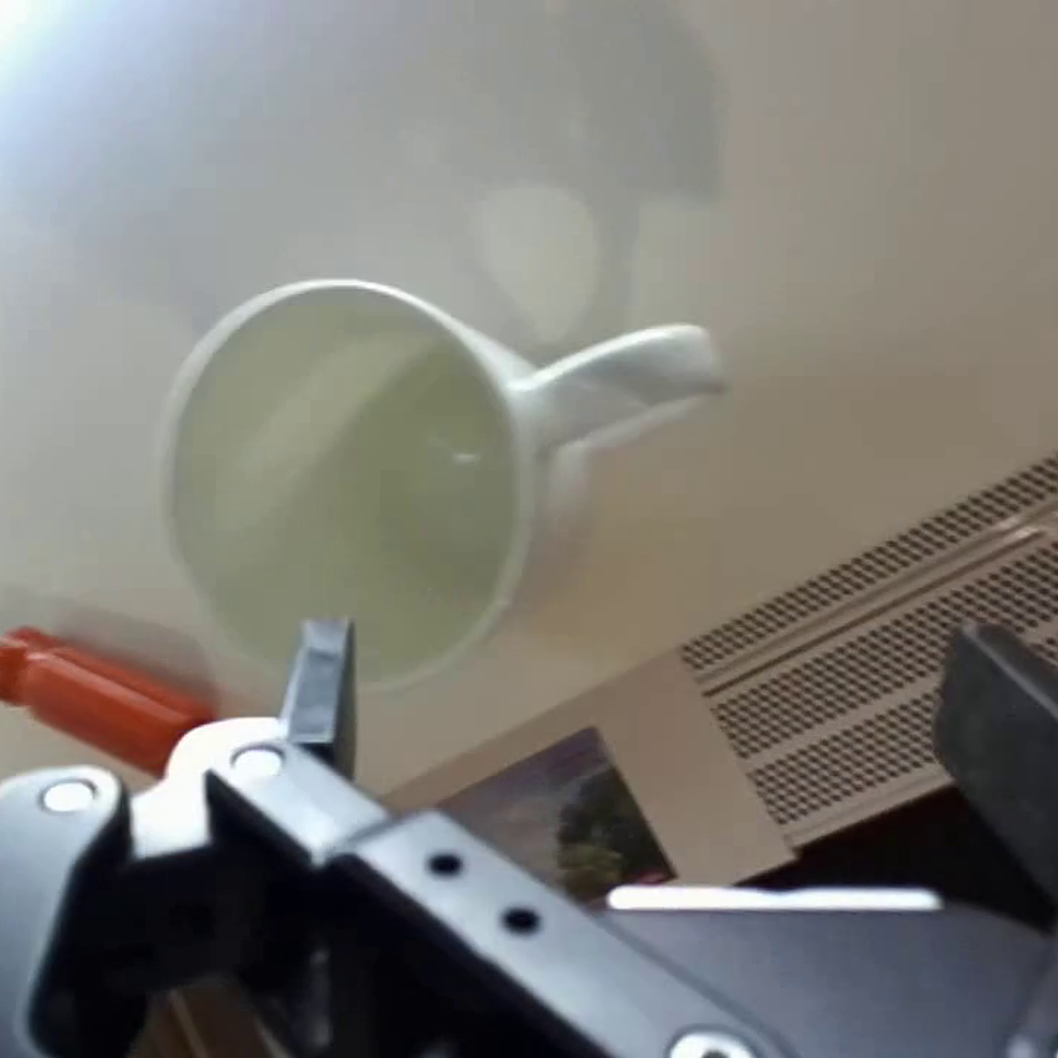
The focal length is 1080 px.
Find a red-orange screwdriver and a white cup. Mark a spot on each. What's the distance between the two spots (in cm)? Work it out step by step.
Red-orange screwdriver: at (94, 700), depth ≈ 35.6 cm
White cup: at (375, 438), depth ≈ 32.0 cm
Gap in the image plane ≈ 12.7 cm
Depth gap = 35.6 - 32.0 = 3.6 cm
Straight-line distance = √(gap in the image plane² + depth gap²) = √(12.7² + 3.6²) = 13.2 cm
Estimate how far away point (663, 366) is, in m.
0.233
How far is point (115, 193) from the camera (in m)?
0.377
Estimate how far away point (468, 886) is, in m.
0.089
